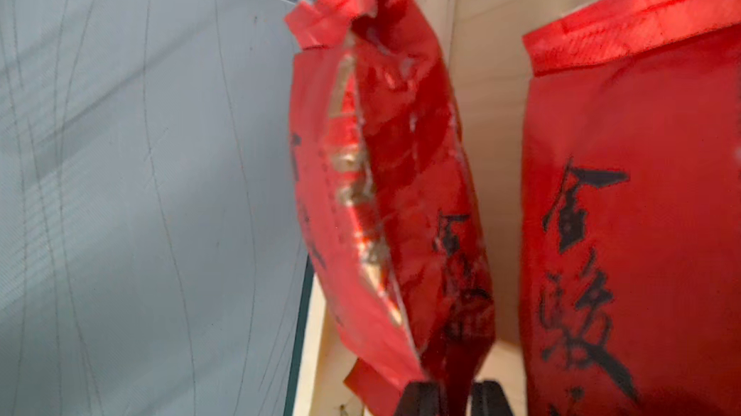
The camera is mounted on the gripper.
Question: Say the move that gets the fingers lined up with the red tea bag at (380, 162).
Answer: Left by 11 mm, up by 48 mm.

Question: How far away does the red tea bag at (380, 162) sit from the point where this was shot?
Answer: 82 mm.

